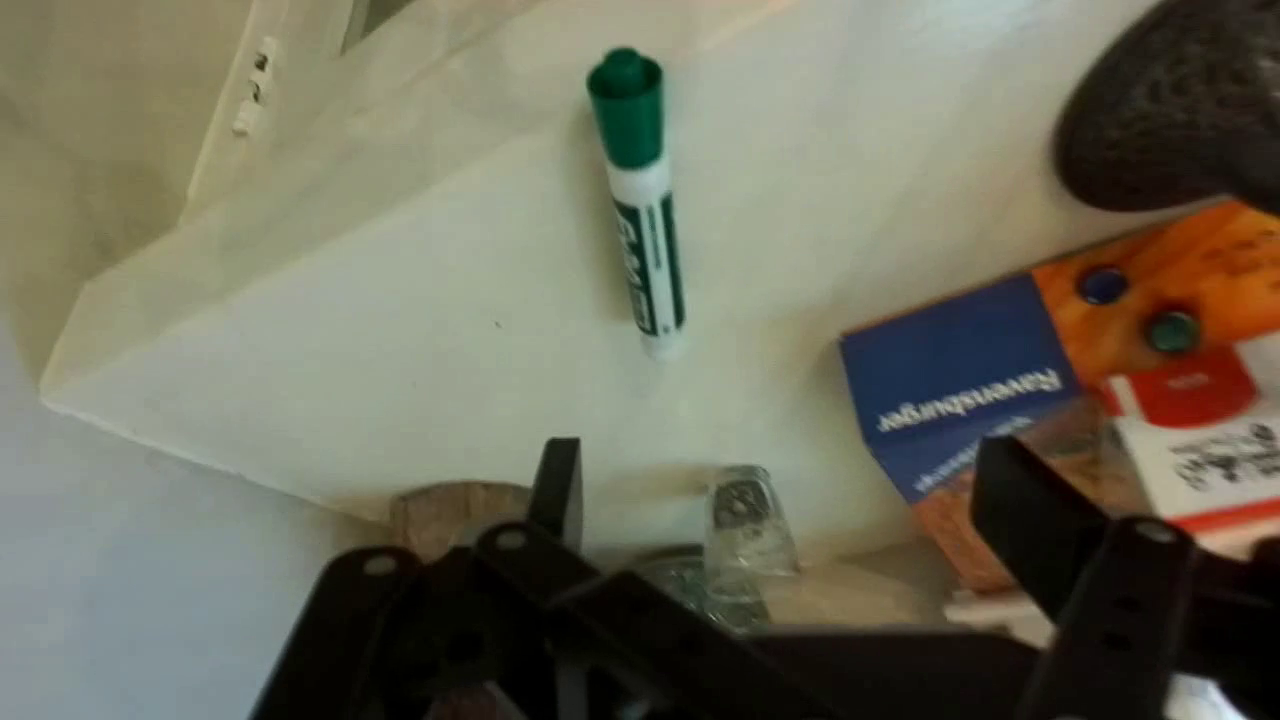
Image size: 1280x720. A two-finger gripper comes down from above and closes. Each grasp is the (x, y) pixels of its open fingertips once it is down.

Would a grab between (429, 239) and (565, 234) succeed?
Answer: No

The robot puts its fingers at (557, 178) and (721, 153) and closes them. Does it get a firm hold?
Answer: Yes

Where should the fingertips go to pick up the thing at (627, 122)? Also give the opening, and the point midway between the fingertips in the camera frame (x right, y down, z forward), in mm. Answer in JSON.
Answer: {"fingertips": [[585, 241], [711, 225]], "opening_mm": 39, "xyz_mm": [1, -40, 224]}

